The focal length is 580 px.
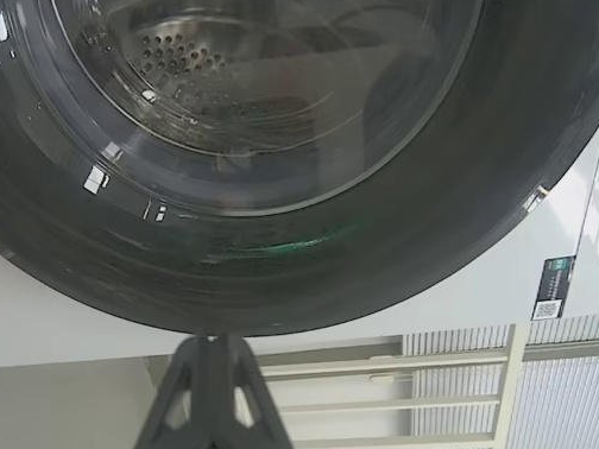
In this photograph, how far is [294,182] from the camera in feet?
1.580

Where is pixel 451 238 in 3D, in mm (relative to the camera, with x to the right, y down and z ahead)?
(110, 12, 449)

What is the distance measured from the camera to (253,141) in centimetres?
47.7

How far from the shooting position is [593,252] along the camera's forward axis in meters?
0.513

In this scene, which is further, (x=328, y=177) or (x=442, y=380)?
(x=442, y=380)

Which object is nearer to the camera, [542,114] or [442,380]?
[542,114]

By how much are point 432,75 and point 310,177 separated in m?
0.114

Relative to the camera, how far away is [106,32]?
1.442 ft

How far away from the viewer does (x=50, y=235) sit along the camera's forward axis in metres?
0.432

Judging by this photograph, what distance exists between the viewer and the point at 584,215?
1.631ft

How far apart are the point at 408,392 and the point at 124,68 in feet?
5.262

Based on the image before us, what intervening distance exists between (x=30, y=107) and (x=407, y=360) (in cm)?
150.6

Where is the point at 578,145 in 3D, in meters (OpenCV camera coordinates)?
(0.182, -0.050, 0.419)

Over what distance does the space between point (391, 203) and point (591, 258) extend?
0.187 meters

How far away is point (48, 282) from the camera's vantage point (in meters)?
0.430

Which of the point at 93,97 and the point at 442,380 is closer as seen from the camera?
the point at 93,97

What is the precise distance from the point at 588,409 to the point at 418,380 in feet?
1.975

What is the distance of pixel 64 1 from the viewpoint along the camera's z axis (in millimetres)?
422

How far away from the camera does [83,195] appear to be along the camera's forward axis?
1.513 ft

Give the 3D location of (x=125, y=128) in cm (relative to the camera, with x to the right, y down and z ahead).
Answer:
(-13.9, -7.6, 46.5)

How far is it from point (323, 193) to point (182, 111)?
5.11 inches
